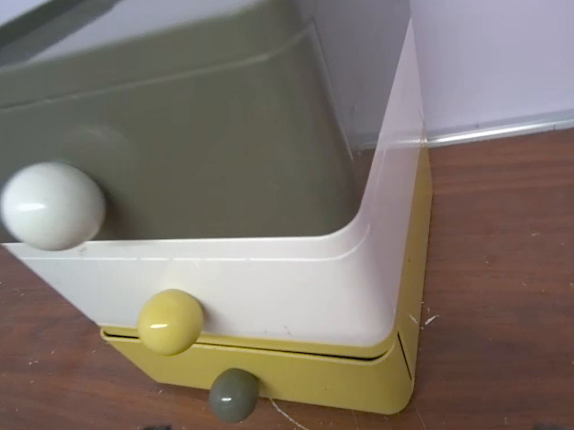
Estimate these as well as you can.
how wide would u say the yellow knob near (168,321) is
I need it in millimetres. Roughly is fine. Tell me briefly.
roughly 29 mm
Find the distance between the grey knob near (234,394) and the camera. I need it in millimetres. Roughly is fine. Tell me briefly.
Estimated at 222 mm.
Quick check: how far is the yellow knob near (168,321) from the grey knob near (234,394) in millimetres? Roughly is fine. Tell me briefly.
It's about 70 mm.
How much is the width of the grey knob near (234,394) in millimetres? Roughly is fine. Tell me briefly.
I'd estimate 28 mm.
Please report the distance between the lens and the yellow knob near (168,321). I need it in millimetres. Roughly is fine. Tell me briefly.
It's 176 mm away.
